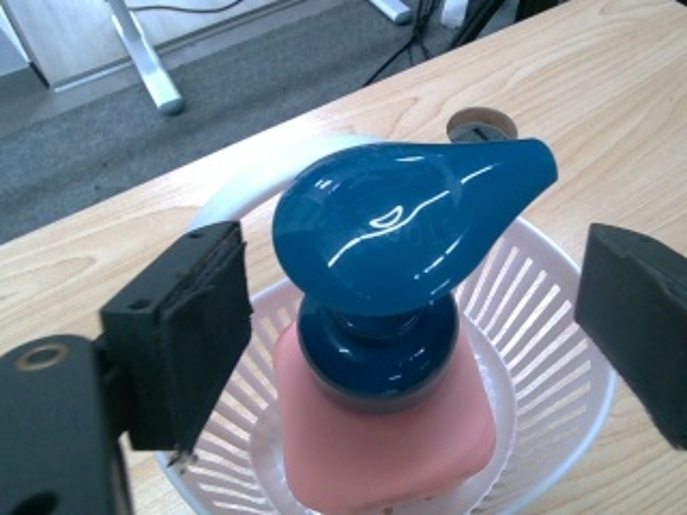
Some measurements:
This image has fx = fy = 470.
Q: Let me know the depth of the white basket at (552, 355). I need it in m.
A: 0.170 meters
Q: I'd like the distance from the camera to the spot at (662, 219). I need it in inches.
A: 10.5 inches
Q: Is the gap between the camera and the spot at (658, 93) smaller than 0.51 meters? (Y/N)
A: Y
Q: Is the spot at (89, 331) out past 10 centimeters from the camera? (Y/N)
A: Y
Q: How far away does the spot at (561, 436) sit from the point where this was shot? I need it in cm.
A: 14.0 centimeters
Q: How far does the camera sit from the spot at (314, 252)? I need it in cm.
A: 6.7 centimeters
